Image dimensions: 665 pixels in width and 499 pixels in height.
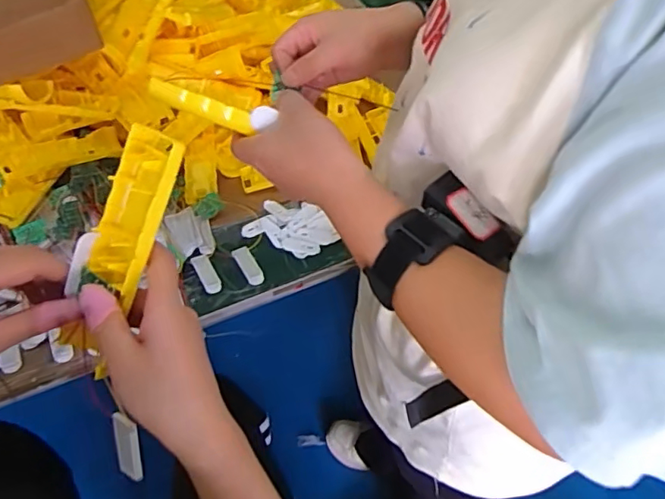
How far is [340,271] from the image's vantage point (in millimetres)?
719

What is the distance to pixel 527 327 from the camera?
274 mm

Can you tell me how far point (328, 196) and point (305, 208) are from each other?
0.383 m

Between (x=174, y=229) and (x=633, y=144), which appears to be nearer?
(x=633, y=144)

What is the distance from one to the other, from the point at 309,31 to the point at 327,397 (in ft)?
3.452

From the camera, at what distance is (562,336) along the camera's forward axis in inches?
9.97

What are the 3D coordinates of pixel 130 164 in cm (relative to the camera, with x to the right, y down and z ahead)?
(-13.0, -5.5, 35.0)

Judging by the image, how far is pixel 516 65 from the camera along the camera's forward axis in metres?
0.288

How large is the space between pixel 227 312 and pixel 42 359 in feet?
0.675

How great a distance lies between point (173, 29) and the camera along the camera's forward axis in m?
0.813

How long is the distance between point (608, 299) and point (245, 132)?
10.92 inches

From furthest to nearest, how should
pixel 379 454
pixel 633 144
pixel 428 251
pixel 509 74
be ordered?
pixel 379 454 > pixel 428 251 > pixel 509 74 > pixel 633 144

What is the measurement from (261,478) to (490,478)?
1.005 feet

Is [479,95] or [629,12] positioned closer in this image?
[629,12]

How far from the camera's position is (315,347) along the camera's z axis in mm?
1390

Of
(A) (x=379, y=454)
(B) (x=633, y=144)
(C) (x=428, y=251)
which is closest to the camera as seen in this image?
(B) (x=633, y=144)

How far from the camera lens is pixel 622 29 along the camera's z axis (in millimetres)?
233

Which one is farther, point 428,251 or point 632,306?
point 428,251

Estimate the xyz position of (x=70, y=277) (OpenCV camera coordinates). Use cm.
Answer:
(-17.2, 1.8, 35.6)

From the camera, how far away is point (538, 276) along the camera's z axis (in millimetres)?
296

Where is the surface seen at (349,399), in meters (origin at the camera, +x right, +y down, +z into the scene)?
(0.044, 0.375, 1.357)

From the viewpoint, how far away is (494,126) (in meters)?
0.311

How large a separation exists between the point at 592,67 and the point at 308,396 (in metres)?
1.226
